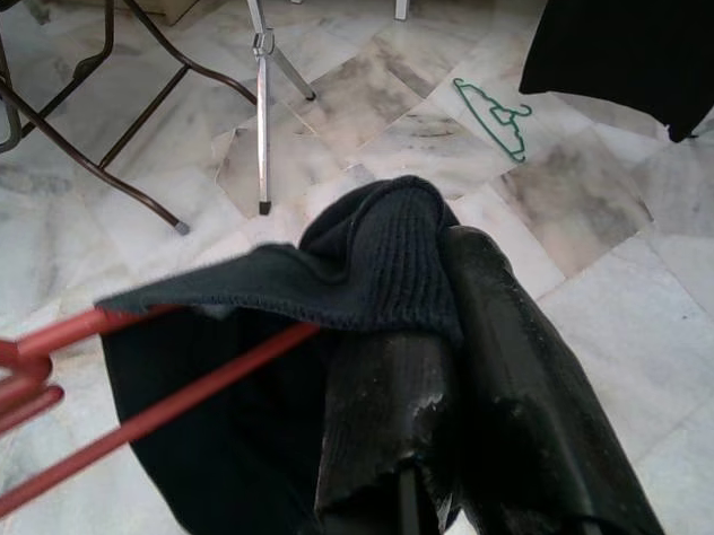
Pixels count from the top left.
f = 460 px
A straight line from the surface at x=592, y=122 to the surface at x=578, y=259 would be 0.461 metres long.
The additional distance from the camera to the surface at x=592, y=122, beyond the surface at x=61, y=230, is 0.172 metres.
Checking the surface at x=244, y=238 against the surface at x=627, y=137, the farther from the camera turns out to be the surface at x=627, y=137.
The estimated distance from the surface at x=627, y=137 to the surface at x=244, y=238 is 1.008 metres.
The distance between the lens and the surface at x=635, y=202 is 1.068 metres.
For the surface at x=578, y=259 versus the surface at x=354, y=84, the deeper object is the surface at x=354, y=84.
A straight line from the surface at x=61, y=230 to the surface at x=354, y=84 would be 0.851 metres long.
